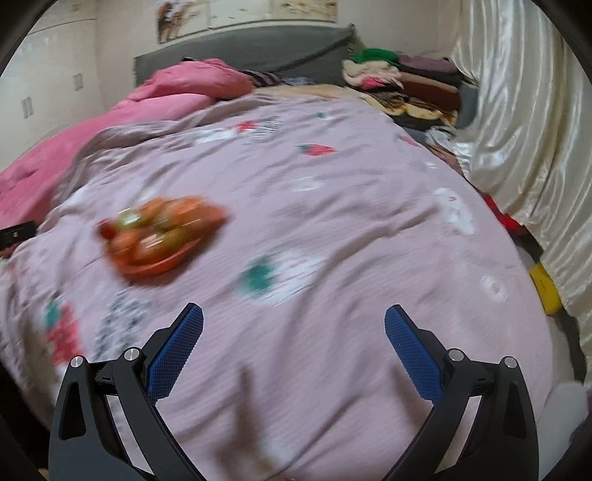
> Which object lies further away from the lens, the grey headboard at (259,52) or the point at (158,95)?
The grey headboard at (259,52), by depth.
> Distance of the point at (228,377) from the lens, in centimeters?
Depth: 13.1 cm.
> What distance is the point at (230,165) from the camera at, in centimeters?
It's about 34.9 cm away.
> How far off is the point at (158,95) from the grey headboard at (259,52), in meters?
1.279 m or so.
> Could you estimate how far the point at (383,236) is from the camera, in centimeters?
The camera is 23.2 cm from the point at (383,236).
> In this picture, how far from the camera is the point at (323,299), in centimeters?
Maybe 17.0 cm.
